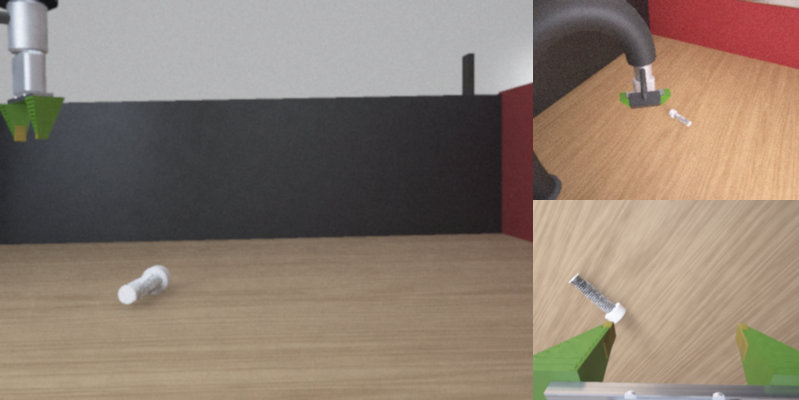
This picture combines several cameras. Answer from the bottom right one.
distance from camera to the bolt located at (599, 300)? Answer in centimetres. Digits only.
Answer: 30.7
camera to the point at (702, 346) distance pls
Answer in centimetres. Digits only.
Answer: 37.9
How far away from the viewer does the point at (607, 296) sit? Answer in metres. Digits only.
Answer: 0.328
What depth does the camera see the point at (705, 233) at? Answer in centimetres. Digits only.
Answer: 26.7
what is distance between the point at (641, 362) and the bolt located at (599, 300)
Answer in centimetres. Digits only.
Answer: 16.8
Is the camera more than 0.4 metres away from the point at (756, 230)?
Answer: no
